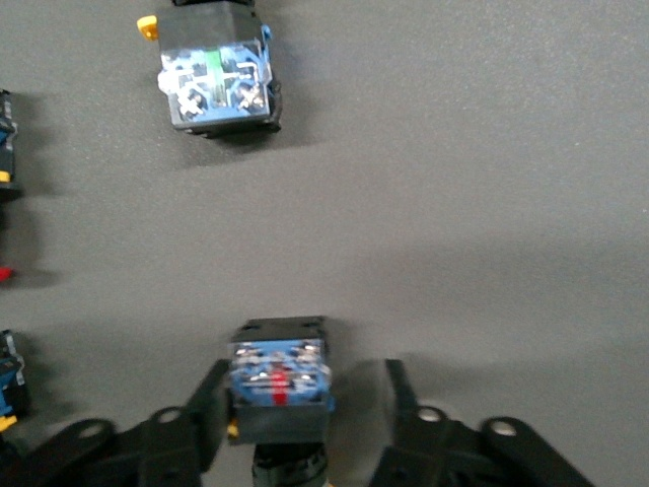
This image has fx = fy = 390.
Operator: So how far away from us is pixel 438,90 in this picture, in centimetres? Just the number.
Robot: 15.2
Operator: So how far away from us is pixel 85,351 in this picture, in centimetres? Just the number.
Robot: 16.6
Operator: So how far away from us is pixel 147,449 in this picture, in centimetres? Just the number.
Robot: 9.6
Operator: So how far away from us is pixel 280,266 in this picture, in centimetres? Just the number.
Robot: 16.1
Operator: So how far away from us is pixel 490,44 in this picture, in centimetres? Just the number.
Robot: 15.0
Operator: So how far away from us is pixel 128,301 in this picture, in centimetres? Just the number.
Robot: 16.4
